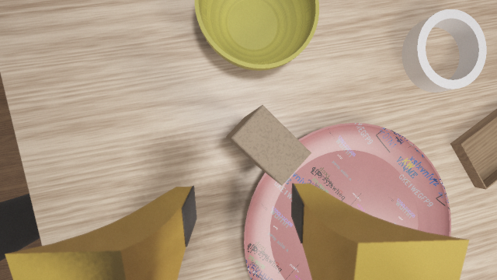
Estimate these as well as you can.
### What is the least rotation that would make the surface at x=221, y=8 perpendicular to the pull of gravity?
roughly 34°

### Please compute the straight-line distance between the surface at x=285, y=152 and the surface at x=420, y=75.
roughly 243 mm

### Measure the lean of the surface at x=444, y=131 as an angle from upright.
roughly 90°

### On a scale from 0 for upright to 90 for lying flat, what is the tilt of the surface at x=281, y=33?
roughly 59°

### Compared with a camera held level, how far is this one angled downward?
roughly 82°

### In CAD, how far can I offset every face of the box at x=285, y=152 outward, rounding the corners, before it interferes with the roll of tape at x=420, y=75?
roughly 203 mm

